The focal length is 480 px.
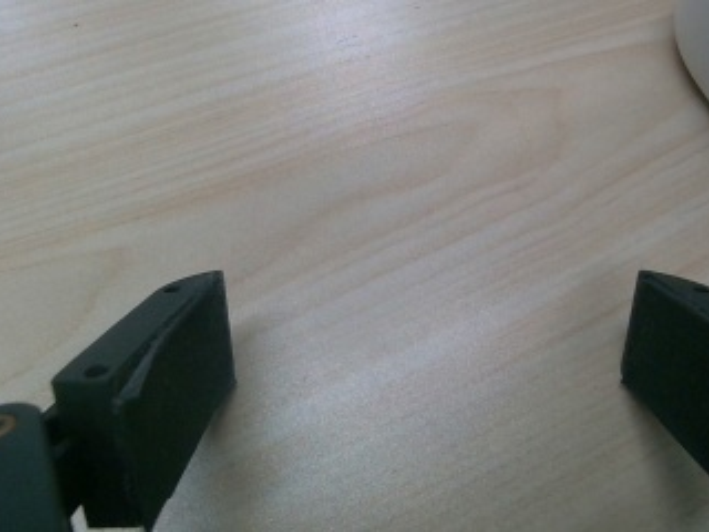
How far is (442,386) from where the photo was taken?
114 mm

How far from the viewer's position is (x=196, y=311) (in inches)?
3.16

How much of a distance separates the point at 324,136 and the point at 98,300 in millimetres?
77

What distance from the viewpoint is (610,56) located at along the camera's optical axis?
0.158 metres

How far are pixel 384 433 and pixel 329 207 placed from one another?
0.062 meters

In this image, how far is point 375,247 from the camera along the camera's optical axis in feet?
0.427

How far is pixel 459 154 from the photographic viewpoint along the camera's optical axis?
14.2 cm

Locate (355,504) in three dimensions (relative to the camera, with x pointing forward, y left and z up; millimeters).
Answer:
(104, 0, -52)

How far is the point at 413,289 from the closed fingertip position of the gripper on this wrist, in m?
0.012

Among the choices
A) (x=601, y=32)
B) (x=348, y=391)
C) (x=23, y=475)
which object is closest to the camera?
(x=23, y=475)

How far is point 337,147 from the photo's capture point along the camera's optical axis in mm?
144

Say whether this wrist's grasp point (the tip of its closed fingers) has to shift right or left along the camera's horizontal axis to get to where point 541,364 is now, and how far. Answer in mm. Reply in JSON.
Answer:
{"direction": "right", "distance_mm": 30}

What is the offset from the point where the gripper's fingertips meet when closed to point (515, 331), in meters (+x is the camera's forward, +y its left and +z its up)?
(0.006, -0.025, -0.009)

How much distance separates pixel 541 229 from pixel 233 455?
0.097m

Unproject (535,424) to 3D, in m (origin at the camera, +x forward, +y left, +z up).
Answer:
(0.109, -0.042, -0.037)

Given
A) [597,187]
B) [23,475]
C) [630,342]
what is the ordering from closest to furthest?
[23,475]
[630,342]
[597,187]

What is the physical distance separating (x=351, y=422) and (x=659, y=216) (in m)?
0.103

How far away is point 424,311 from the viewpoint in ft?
0.400

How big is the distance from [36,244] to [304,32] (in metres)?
0.105

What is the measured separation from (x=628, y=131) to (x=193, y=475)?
0.154 meters

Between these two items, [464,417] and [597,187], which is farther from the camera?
[597,187]

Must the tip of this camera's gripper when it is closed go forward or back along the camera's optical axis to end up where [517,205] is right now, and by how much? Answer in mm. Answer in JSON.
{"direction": "forward", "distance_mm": 21}

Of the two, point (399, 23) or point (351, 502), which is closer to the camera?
point (351, 502)

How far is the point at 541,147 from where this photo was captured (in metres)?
0.142

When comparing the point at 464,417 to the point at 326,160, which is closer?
the point at 464,417

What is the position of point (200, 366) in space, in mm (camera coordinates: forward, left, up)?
(81, 25, -17)

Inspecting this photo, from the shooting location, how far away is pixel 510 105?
149 mm
